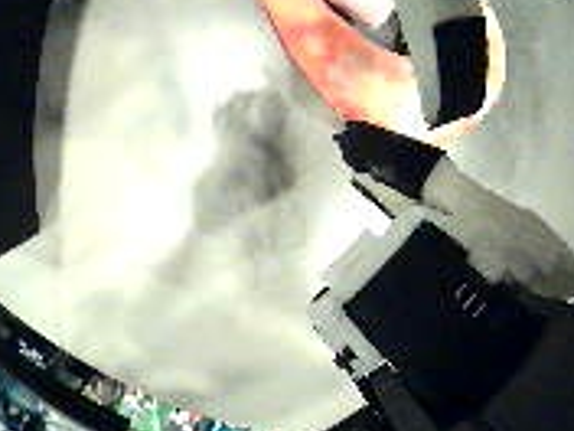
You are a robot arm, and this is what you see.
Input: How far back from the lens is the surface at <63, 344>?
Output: 20.7 centimeters from the camera.
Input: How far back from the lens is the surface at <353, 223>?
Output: 16.4 centimeters from the camera.
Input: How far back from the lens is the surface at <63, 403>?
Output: 20.1 centimeters from the camera.
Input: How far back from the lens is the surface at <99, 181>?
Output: 14.4 centimeters from the camera.
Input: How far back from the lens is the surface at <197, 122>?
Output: 13.6 centimeters from the camera.
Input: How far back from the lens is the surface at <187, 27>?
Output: 11.6 centimeters from the camera.
